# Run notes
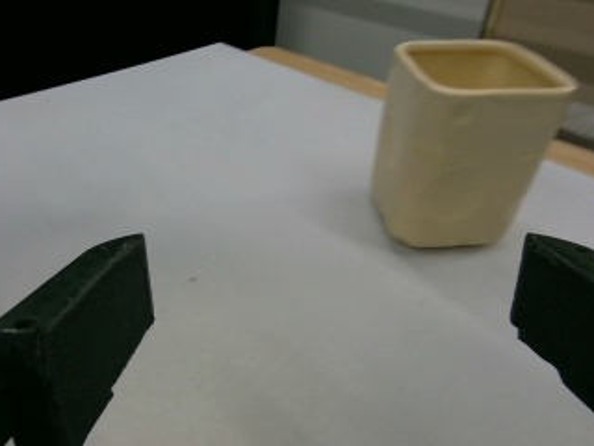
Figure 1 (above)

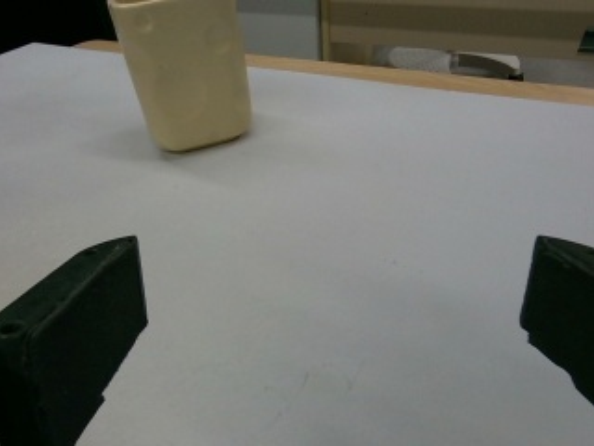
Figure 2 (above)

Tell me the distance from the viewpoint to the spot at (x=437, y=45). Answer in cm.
~131.7cm
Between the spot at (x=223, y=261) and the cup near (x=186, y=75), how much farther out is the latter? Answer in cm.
~5.3cm
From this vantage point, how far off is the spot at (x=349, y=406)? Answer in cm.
~15.9cm
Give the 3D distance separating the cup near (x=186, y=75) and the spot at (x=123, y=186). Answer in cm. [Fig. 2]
~9.1cm
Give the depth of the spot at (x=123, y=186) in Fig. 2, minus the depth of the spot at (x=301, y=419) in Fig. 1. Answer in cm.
11.0cm
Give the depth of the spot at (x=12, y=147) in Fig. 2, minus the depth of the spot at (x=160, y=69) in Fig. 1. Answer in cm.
-15.2cm
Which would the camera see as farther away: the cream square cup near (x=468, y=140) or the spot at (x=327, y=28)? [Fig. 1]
the spot at (x=327, y=28)
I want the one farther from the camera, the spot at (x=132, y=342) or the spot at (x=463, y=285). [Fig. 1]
the spot at (x=463, y=285)
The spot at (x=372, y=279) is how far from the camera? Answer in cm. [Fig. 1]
~24.4cm
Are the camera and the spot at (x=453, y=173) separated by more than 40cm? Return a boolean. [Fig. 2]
false
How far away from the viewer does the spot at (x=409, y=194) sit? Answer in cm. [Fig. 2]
~26.1cm
